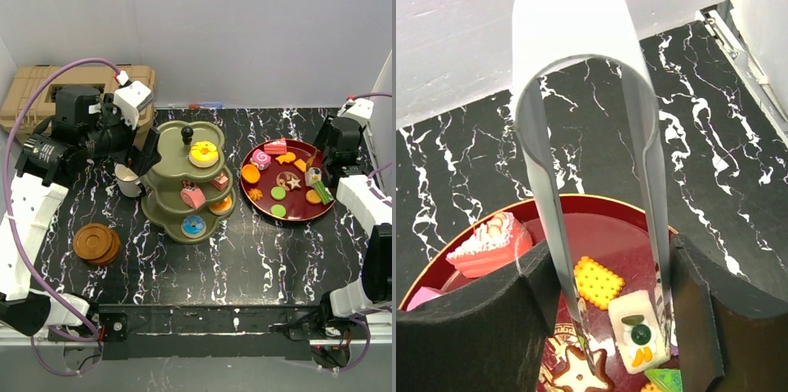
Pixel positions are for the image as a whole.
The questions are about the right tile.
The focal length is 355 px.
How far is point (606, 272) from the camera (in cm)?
32.1
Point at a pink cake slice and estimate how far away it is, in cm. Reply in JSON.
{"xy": [492, 241], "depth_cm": 30.1}
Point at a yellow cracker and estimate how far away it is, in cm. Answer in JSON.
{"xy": [598, 282], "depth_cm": 31.8}
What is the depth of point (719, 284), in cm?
8.9
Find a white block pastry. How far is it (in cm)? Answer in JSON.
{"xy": [640, 330], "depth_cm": 25.5}
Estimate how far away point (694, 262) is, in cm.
10.7
